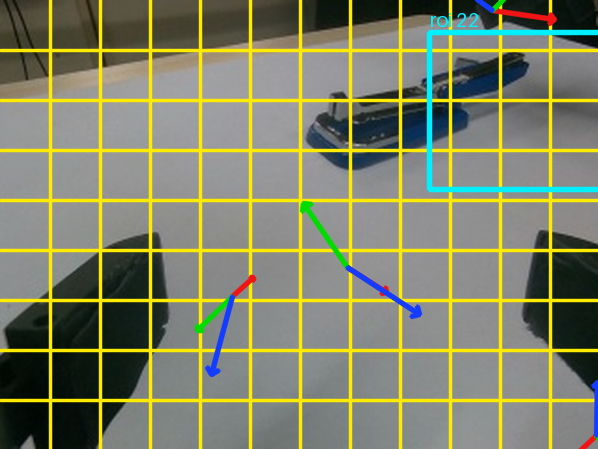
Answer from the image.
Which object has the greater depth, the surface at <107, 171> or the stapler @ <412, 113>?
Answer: the stapler @ <412, 113>
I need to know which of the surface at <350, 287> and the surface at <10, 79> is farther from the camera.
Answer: the surface at <10, 79>
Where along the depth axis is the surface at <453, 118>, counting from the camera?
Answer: 32.1 centimetres
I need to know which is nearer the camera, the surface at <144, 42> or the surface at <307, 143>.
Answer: the surface at <307, 143>
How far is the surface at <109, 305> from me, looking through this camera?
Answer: 7.0 centimetres
